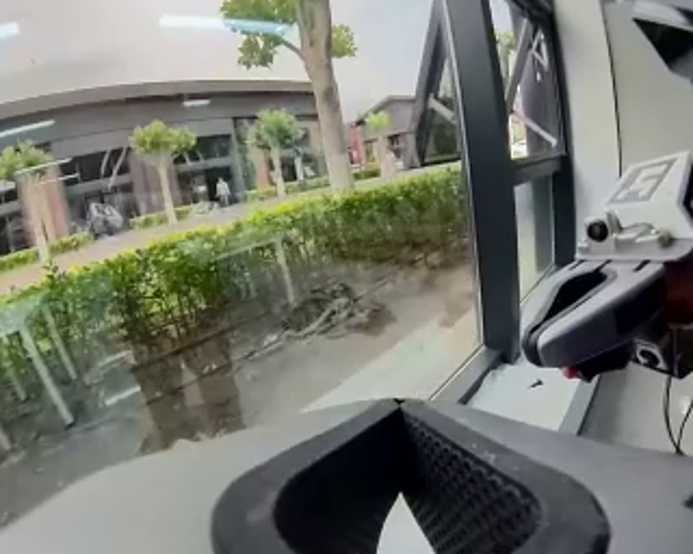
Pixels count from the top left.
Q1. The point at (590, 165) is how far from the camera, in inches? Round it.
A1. The point at (590, 165) sits about 49 in away.

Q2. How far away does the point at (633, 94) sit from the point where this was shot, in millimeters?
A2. It's about 975 mm away.

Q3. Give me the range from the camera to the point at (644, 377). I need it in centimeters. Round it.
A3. Estimated at 113 cm.

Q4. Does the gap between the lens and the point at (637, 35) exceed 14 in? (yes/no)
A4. yes

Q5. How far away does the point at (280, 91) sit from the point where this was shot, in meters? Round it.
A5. Around 0.64 m.

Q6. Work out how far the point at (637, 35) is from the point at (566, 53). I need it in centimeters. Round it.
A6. It's about 34 cm.

